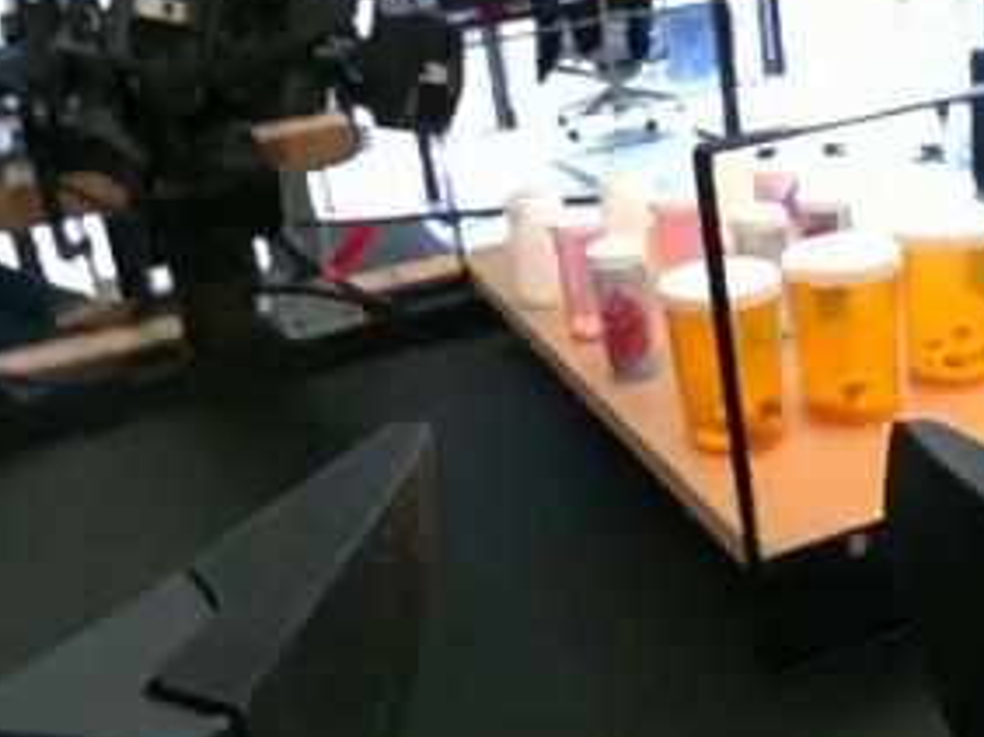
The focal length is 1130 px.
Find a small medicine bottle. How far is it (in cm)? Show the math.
Location: (846, 263)
Edge pixels: (842, 232), (842, 420)
Span in the image = 420 − 232 = 188 px
Actual span ≈ 7.5 cm
Distance from the camera = focal length × actual span ÷ span in the image = 1130 × 7.5 ÷ 188 = 45.1 cm
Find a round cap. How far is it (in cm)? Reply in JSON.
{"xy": [612, 249], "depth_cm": 54.8}
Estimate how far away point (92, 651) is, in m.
0.064
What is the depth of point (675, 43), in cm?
416.5
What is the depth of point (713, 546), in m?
0.464
